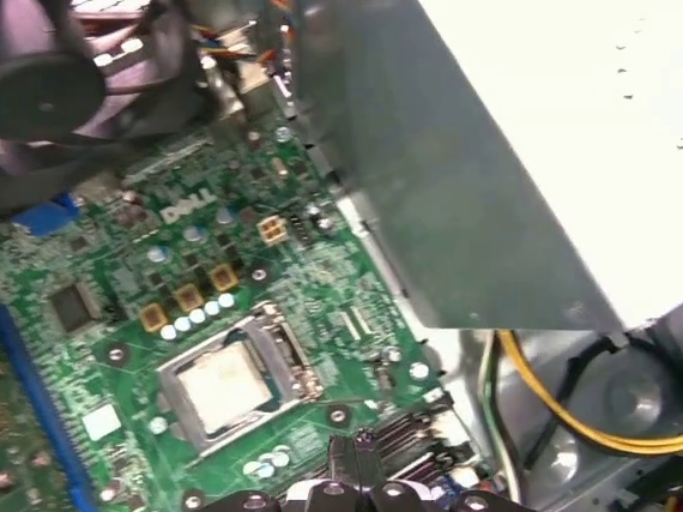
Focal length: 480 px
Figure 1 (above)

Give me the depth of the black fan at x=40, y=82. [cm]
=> 12.2
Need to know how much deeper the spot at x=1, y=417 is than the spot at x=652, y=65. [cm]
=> 8.0
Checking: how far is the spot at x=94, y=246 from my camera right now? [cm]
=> 22.1
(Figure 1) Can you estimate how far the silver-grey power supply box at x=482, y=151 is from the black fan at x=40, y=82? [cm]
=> 11.4
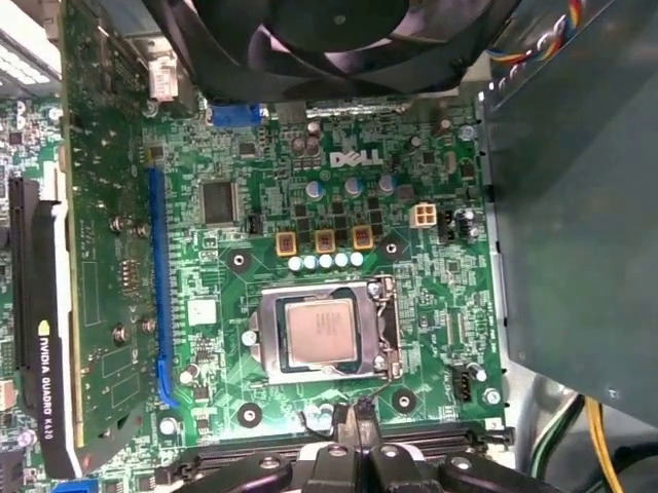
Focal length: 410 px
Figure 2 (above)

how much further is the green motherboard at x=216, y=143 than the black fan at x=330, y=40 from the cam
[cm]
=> 8.6
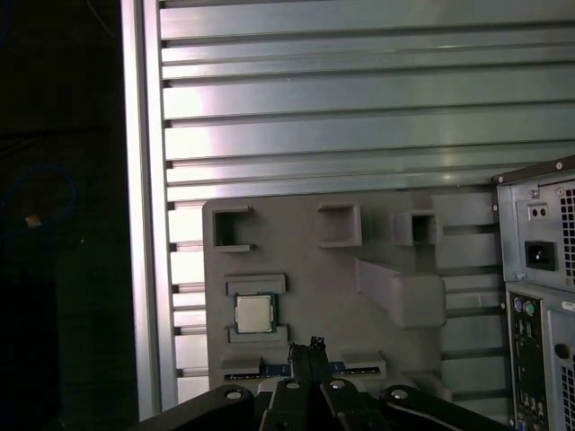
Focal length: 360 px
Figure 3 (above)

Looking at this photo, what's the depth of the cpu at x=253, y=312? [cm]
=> 31.9
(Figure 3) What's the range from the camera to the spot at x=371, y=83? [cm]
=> 34.8
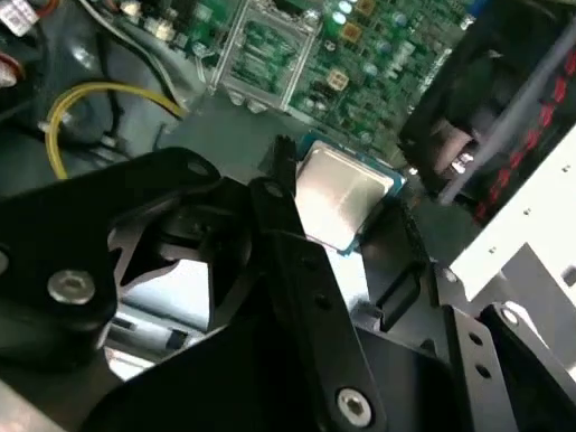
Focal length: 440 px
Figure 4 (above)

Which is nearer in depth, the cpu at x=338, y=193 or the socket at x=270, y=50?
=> cpu
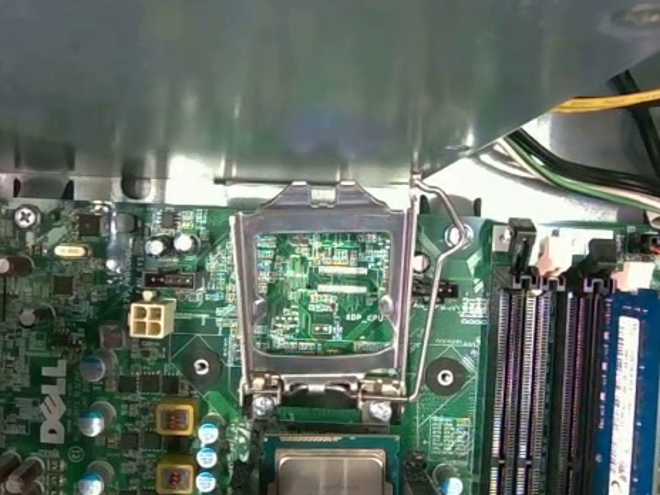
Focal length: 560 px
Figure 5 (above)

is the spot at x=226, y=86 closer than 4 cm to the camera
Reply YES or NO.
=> NO
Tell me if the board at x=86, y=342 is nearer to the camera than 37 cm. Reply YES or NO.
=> YES
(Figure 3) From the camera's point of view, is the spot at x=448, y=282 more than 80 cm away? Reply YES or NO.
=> NO
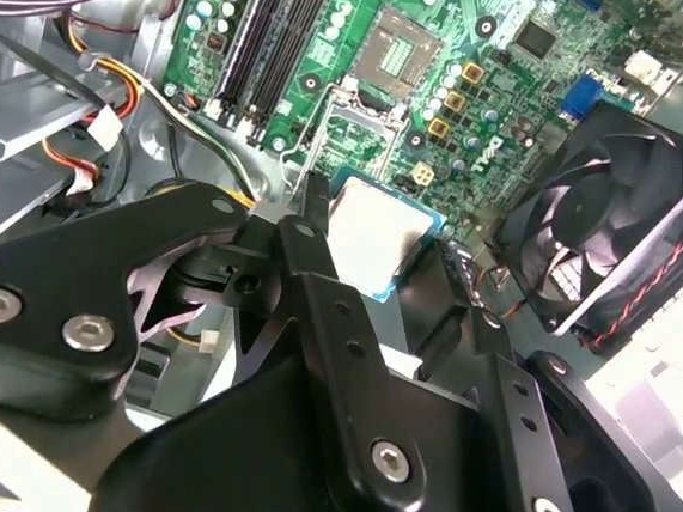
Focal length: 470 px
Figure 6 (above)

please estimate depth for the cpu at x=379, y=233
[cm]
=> 15.1
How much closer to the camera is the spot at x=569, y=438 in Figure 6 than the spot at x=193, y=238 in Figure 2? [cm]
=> 9.5
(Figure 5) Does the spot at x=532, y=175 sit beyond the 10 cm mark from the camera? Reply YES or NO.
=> YES
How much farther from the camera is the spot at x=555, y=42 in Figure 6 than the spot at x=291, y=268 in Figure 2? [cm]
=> 8.7
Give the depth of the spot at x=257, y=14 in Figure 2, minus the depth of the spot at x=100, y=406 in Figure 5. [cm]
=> -5.7
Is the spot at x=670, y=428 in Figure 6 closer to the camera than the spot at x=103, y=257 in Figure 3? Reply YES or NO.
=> YES
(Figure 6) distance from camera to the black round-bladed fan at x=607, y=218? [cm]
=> 20.8
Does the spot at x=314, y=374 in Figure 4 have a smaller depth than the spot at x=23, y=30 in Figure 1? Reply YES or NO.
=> YES
